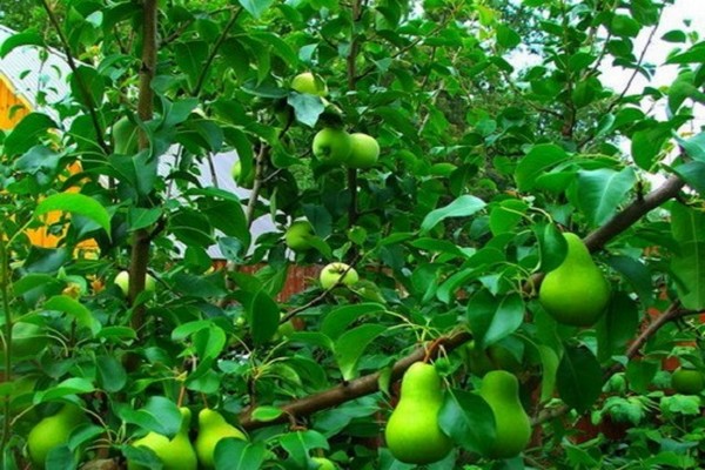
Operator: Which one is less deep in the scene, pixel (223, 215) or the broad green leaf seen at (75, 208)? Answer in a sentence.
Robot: Of pixel (223, 215) and the broad green leaf seen at (75, 208), the one in front from the camera's view is the broad green leaf seen at (75, 208).
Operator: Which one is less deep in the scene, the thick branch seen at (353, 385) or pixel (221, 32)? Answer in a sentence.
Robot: Of the thick branch seen at (353, 385) and pixel (221, 32), the one in front from the camera's view is the thick branch seen at (353, 385).
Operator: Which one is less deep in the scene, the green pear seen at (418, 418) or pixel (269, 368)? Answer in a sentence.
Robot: Of the green pear seen at (418, 418) and pixel (269, 368), the one in front from the camera's view is the green pear seen at (418, 418).
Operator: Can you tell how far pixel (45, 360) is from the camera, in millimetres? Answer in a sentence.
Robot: The camera is separated from pixel (45, 360) by 1415 millimetres.
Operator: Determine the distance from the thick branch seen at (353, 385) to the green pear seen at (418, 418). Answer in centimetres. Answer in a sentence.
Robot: The distance from the thick branch seen at (353, 385) to the green pear seen at (418, 418) is 17.9 centimetres.
